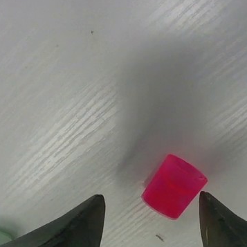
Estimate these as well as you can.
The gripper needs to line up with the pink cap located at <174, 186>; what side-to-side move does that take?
1.2 centimeters right.
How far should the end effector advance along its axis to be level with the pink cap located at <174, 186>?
0.8 centimeters.
